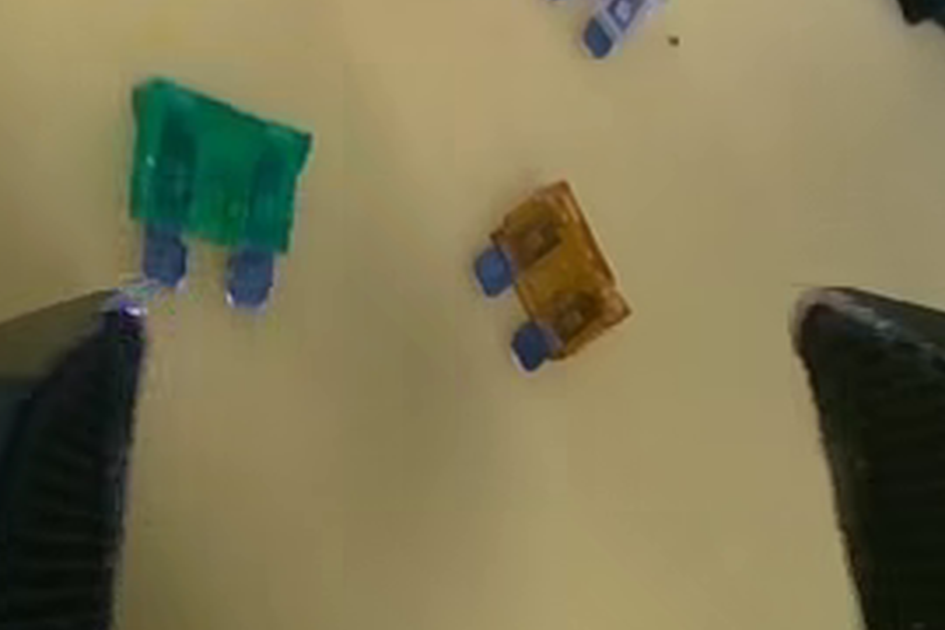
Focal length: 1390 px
A horizontal scan of the image sees the green fuse at 215,162 before the amber fuse at 561,264. At which edge, right or left, does the scan finish?
A: left B: right
=> B
Reading the picture downward from its upper edge, which comes last, the green fuse at 215,162 or the amber fuse at 561,264?
A: the green fuse B: the amber fuse
=> B
If the amber fuse at 561,264 tows the green fuse at 215,162 behind it, which way is the pair heading in the image, right or left?
A: right B: left
=> A
